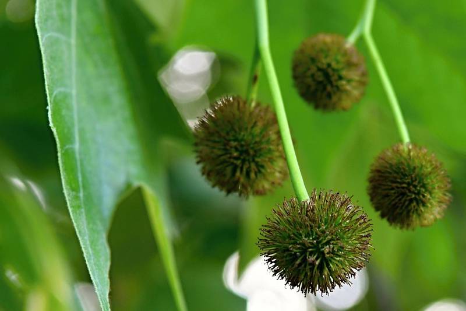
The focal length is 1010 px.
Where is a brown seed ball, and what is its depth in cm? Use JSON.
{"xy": [240, 147], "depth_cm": 25.8}
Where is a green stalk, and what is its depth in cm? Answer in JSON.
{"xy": [163, 246], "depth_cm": 28.8}
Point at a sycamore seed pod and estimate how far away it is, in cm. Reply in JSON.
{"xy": [317, 241], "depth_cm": 22.5}
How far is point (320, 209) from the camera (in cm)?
22.5
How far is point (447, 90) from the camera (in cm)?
34.5
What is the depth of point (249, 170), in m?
0.258
